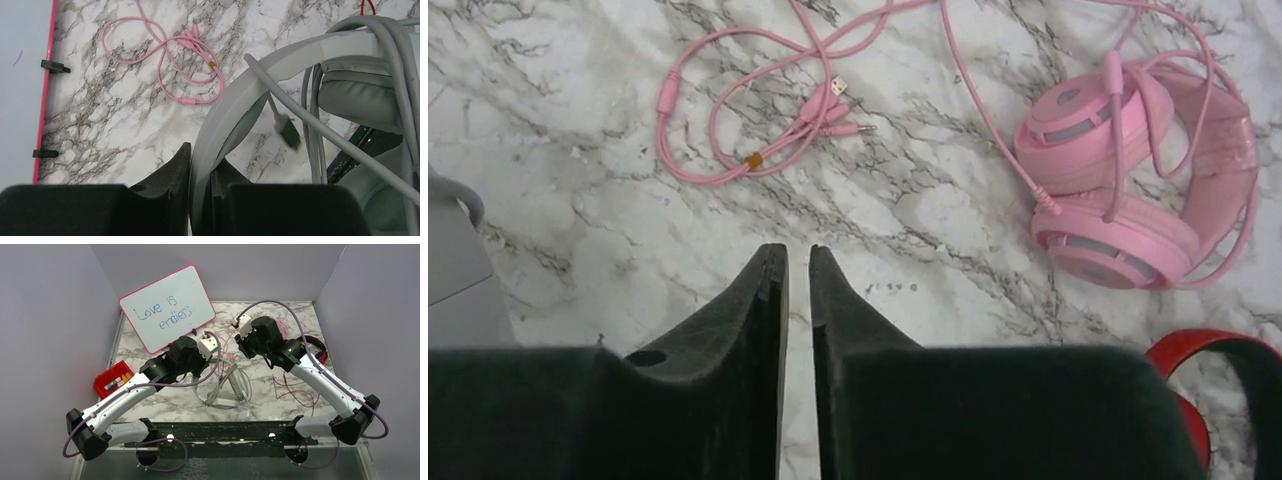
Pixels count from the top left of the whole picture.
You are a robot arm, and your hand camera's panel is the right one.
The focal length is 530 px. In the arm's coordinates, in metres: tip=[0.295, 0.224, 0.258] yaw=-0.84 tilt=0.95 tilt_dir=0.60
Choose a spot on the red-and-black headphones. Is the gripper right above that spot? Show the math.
Red-and-black headphones: at (1251, 384)
Where the gripper would land: (750, 238)
Error right in the picture: about 0.011 m
Error up in the picture: about -0.002 m
Picture right, in the arm's axes = (cos(yaw), sin(yaw)) = (cos(-0.84), sin(-0.84)) = (0.667, -0.745)
Picture up, in the arm's axes = (-sin(yaw), cos(yaw)) = (0.745, 0.667)
Move = error right * picture right + error up * picture up = 0.011 * (0.667, -0.745) + (-0.002) * (0.745, 0.667) = (0.006, -0.010) m
New position = tip + move = (0.295, 0.224) + (0.006, -0.010) = (0.301, 0.214) m
Distance to move = sqrt(0.006^2 + (-0.010)^2) = 0.012 m
Lined up (within 0.02 m)? 0.012 < 0.02, so yes
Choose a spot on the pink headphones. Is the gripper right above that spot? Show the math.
Pink headphones: at (1137, 231)
Where the gripper would land: (750, 238)
Error right in the picture: about 0.236 m
Error up in the picture: about 0.002 m
Picture right, in the arm's axes = (cos(yaw), sin(yaw)) = (cos(-0.84), sin(-0.84)) = (0.667, -0.745)
Picture up, in the arm's axes = (-sin(yaw), cos(yaw)) = (0.745, 0.667)
Move = error right * picture right + error up * picture up = 0.236 * (0.667, -0.745) + 0.002 * (0.745, 0.667) = (0.159, -0.174) m
New position = tip + move = (0.295, 0.224) + (0.159, -0.174) = (0.454, 0.050) m
Distance to move = sqrt(0.159^2 + (-0.174)^2) = 0.236 m
Lined up (within 0.02 m)? 0.236 >= 0.02, so no
